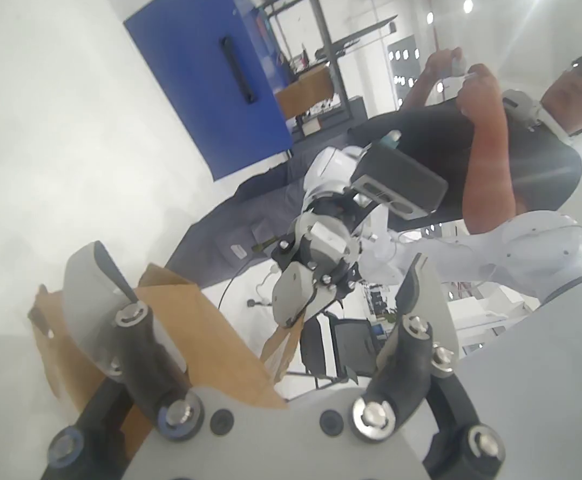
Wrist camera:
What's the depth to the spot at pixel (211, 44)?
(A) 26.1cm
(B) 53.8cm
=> B
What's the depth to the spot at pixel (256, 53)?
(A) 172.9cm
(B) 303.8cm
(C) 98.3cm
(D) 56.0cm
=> D
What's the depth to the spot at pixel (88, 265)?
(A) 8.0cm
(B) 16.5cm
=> A
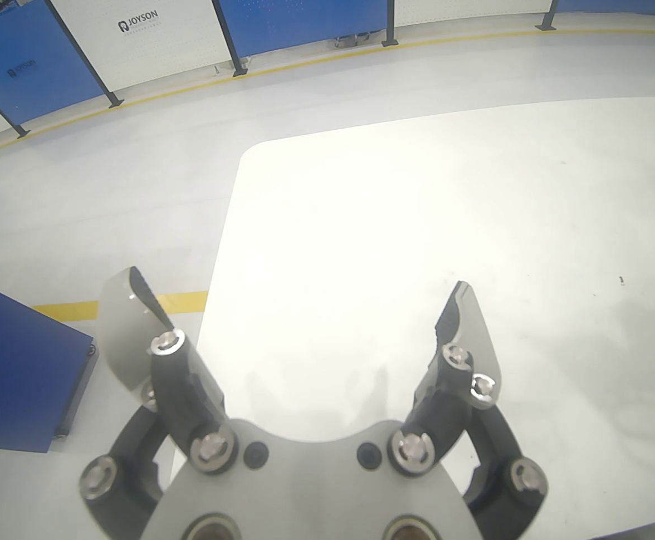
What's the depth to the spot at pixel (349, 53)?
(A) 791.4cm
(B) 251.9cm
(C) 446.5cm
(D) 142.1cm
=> B
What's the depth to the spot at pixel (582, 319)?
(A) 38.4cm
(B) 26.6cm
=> B
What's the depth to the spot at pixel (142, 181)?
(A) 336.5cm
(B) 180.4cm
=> B
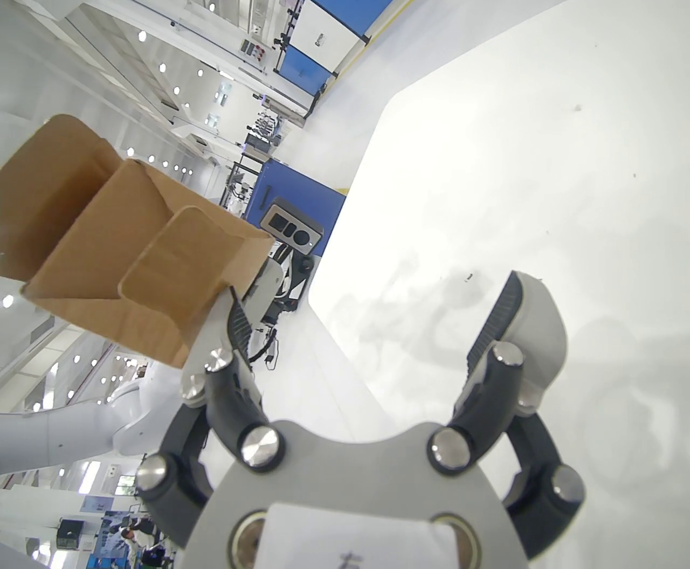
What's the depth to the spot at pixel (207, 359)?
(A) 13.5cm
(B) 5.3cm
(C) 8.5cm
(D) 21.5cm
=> C
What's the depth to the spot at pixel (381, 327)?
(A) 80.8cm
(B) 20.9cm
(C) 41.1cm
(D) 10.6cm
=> C
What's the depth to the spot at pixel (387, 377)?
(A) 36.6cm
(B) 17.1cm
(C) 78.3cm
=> A
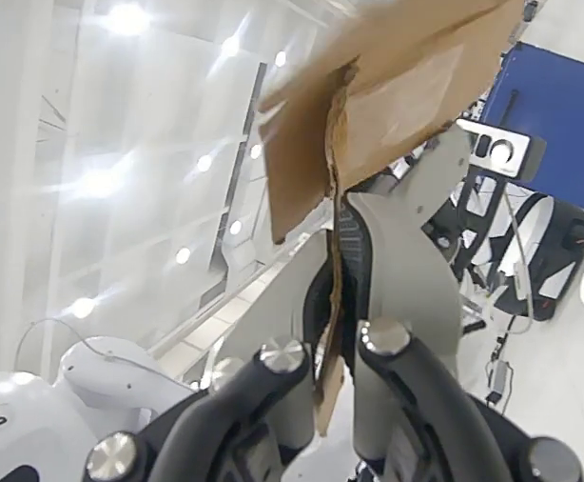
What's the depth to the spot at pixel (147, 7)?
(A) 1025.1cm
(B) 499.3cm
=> B
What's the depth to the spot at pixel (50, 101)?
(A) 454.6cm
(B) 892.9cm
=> A
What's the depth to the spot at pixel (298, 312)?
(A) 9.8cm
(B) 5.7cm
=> A
